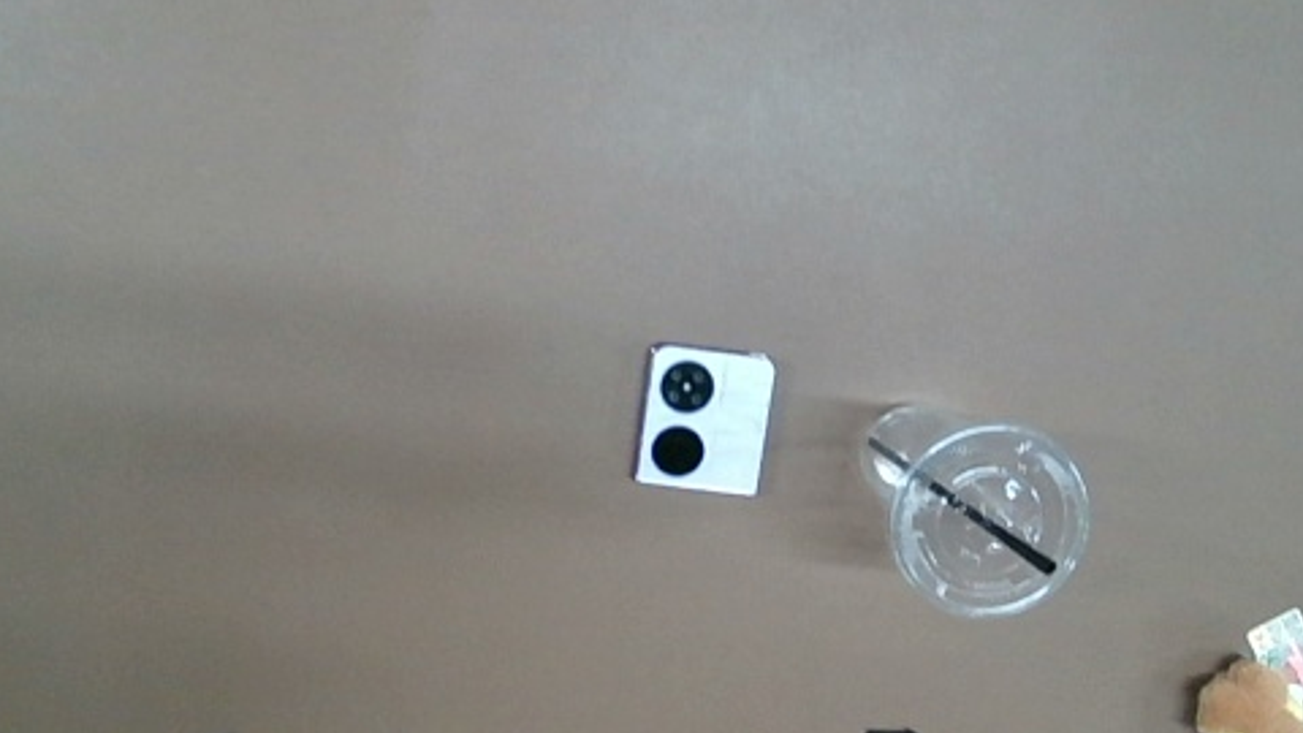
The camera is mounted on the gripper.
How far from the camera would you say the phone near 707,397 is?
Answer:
Roughly 0.633 m from the viewpoint.
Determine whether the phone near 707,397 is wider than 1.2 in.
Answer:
Yes.
